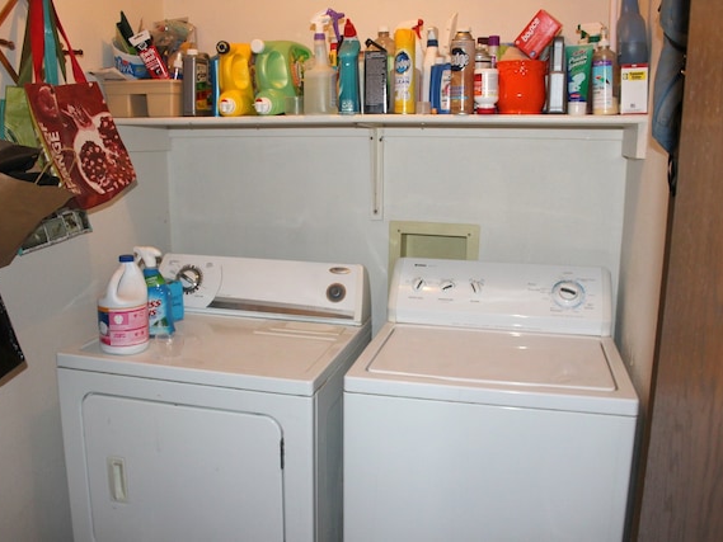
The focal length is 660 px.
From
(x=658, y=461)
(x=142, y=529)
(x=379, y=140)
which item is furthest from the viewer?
(x=379, y=140)

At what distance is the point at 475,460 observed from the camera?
157 centimetres

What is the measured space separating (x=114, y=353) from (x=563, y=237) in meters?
1.46

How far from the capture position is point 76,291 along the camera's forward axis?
6.79ft

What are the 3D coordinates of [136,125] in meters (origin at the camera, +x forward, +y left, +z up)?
(2.21, 0.76, 0.49)

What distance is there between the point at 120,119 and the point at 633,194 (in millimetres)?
1618

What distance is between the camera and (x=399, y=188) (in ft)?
7.65

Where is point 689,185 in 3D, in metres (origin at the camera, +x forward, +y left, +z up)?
(1.03, -0.50, 0.13)

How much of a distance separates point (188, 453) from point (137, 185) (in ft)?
3.41

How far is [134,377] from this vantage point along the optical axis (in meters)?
1.75

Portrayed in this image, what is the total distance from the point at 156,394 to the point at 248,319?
479 mm

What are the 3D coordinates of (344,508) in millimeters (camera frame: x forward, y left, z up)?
(1683, 42, -605)

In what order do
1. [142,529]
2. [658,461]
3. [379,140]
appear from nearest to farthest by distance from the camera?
1. [658,461]
2. [142,529]
3. [379,140]

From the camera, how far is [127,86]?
2093mm

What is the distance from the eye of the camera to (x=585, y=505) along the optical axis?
1.54 metres

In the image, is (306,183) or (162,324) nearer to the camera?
(162,324)

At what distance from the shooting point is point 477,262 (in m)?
2.13

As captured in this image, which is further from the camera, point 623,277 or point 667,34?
point 623,277

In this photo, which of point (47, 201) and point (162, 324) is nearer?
point (47, 201)

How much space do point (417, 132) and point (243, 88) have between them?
23.9 inches

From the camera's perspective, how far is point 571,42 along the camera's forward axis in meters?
2.08

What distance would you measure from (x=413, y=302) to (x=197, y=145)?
3.46ft

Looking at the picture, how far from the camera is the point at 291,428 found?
1.65 m
